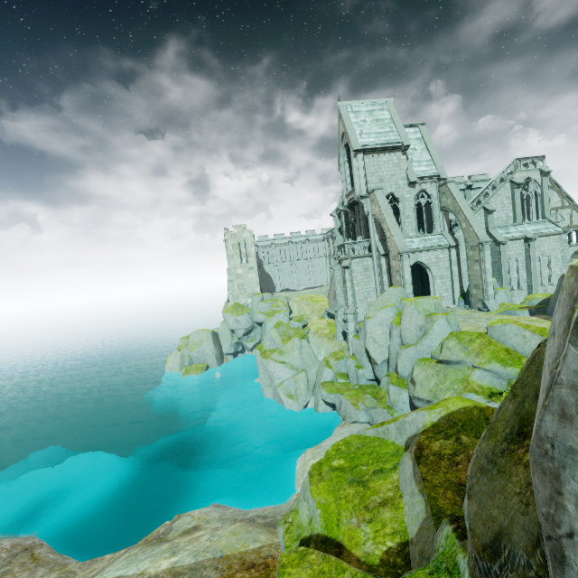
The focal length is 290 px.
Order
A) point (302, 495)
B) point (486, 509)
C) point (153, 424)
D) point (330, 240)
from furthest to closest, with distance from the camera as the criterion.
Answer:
point (330, 240)
point (153, 424)
point (302, 495)
point (486, 509)

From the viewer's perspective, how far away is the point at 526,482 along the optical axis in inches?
89.2

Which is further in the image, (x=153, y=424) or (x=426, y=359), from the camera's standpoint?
(x=153, y=424)

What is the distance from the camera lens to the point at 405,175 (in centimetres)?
2748

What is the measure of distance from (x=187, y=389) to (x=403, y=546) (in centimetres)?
4100

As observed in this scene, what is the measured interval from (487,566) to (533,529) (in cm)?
56

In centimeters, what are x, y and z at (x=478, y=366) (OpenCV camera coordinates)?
(900, 367, 1374)

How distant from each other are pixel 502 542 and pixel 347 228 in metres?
33.6

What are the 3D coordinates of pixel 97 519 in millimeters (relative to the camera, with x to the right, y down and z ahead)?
(-11959, 14447, 18094)

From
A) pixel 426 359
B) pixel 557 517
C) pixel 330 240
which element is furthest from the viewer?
pixel 330 240

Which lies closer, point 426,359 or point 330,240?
point 426,359

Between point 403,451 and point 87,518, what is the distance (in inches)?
875

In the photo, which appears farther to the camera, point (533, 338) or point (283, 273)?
point (283, 273)

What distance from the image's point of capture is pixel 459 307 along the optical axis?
2688 centimetres

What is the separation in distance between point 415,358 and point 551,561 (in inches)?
707

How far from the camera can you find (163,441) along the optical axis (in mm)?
30219

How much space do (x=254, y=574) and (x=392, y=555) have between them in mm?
6900

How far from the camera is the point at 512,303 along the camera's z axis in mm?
23031

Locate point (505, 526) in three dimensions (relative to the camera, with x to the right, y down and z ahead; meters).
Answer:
(1.69, 1.85, 2.25)

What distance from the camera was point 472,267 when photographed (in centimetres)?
2473

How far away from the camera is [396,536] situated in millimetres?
4258

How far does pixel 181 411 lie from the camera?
37.4 m

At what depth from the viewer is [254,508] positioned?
16141 millimetres
